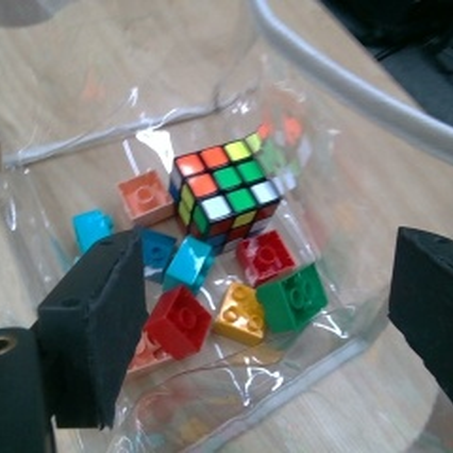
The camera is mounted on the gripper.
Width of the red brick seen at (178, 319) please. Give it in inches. 1.4
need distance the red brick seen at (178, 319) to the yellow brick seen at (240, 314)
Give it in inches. 1.8
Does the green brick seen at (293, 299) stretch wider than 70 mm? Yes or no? no
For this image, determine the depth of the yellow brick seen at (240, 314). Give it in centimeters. 27.0
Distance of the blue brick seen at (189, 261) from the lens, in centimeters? 26.3
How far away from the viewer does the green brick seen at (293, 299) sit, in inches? 10.3
